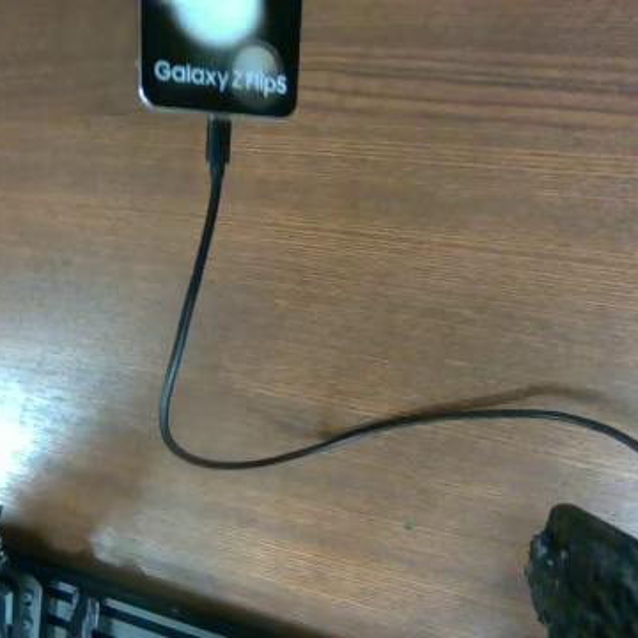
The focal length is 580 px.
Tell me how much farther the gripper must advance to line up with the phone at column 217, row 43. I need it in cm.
19.6
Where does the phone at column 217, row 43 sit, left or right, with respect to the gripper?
left
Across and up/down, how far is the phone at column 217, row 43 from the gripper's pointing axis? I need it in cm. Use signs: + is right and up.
[-2.3, 7.6]
